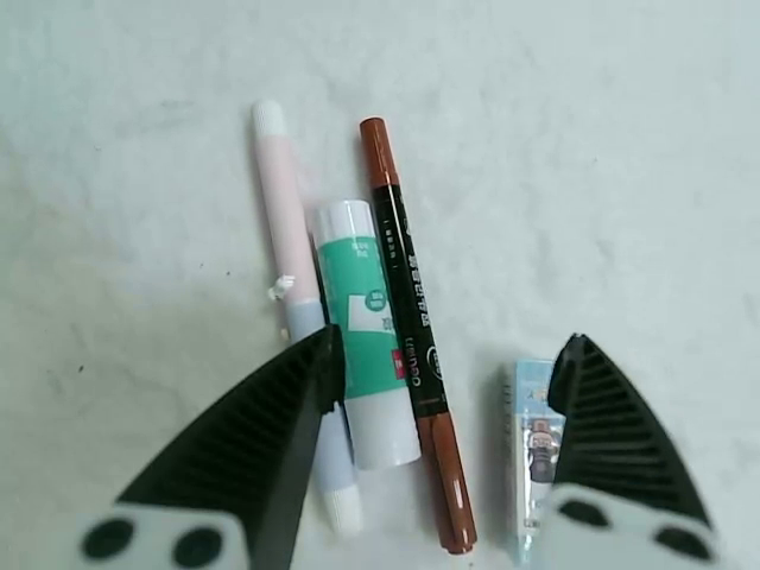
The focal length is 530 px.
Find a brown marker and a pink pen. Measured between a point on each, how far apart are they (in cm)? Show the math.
Brown marker: pixel (401, 298), depth ~ 17.5 cm
Pink pen: pixel (279, 227), depth ~ 18.3 cm
Difference across the image ~ 4.8 cm
Depth difference = 18.3 - 17.5 = 0.8 cm
Straight-line distance = sqrt(difference across the image**2 + depth difference**2) = sqrt(4.8**2 + 0.8**2) = 4.9 cm
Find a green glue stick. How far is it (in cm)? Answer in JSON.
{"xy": [360, 321], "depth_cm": 16.7}
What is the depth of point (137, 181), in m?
0.190
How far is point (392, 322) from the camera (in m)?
0.174
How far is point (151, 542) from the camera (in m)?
0.071
